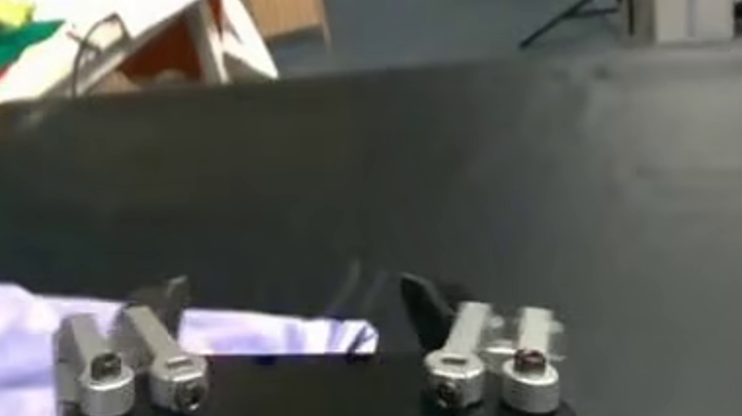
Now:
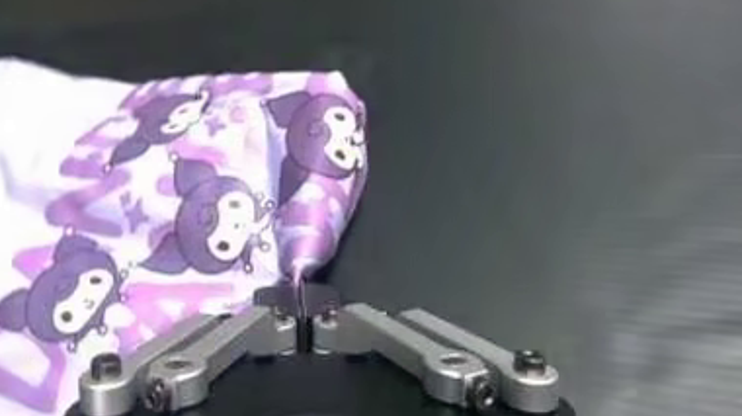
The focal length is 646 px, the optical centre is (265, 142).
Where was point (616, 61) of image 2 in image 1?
[409, 227]
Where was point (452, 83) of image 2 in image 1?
[271, 205]
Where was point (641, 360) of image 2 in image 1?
out of view
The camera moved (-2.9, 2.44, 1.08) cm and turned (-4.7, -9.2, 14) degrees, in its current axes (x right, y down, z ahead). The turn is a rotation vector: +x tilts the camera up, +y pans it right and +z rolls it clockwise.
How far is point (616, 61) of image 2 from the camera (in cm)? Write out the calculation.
Same point in image 1: (409, 227)
Lens distortion: small
With the camera's turn undone = (409, 227) rotated by (4.7, 9.2, -14) degrees = (532, 125)
Parallax in x = 532 − 616 = -84 px
Pixels from centre = 532 − 265 = 267 px
Depth = (focal length × move right − pixels from centre × move ahead) ÷ parallax = (646 × (-2.9) − 267 × 1.08) ÷ (-84) = (-1873.4 − 288.36) ÷ (-84) = -2161.76 ÷ (-84) = 25.7 cm
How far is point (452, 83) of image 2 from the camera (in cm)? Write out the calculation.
Same point in image 1: (271, 205)
Lens distortion: small
With the camera's turn undone = (271, 205) rotated by (4.7, 9.2, -14) degrees = (383, 137)
Parallax in x = 383 − 452 = -69 px
Pixels from centre = 383 − 265 = 118 px
Depth = (focal length × move right − pixels from centre × move ahead) ÷ parallax = (646 × (-2.9) − 118 × 1.08) ÷ (-69) = (-1873.4 − 127.44) ÷ (-69) = -2000.84 ÷ (-69) = 29.0 cm
